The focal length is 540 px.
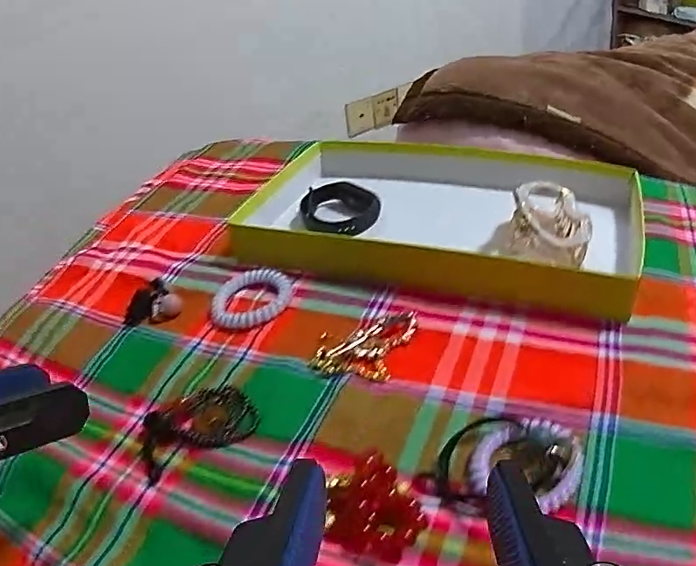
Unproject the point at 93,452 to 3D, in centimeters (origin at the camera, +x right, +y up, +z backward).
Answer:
(-14.4, -9.0, -26.5)

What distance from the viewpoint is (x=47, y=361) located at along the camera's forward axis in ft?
1.108

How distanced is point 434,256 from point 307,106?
3.299ft

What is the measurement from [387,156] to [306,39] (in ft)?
2.726

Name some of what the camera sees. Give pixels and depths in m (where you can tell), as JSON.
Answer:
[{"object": "gold chain", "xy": [365, 349]}, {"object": "black band", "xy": [339, 207]}, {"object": "dark bead bracelet", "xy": [210, 417]}, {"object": "white coil ring", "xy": [250, 299]}, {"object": "yellow-green box", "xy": [433, 266], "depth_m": 0.321}]

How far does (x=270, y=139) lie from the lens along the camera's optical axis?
47.00 inches

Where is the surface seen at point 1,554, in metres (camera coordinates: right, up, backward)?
(-0.189, -0.134, -0.215)

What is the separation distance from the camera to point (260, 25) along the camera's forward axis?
105.8 centimetres

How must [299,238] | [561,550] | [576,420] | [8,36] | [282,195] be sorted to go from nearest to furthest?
[561,550]
[576,420]
[299,238]
[282,195]
[8,36]

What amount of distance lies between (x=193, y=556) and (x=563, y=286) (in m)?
0.241

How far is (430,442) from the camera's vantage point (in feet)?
0.797

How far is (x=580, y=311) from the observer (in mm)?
295

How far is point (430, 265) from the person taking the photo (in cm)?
32.2

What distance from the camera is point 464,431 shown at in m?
0.237

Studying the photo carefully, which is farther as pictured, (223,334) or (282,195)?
(282,195)

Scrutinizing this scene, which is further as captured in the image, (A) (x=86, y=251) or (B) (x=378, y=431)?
(A) (x=86, y=251)

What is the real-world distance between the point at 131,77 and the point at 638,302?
0.954m

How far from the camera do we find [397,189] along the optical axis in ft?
1.480
